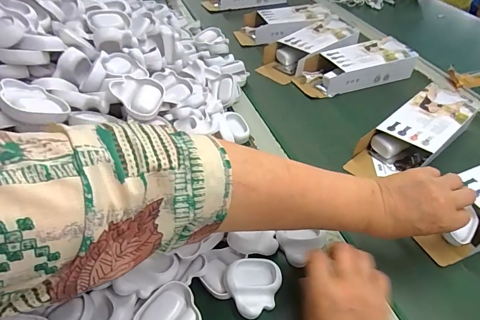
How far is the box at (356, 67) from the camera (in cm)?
70.8
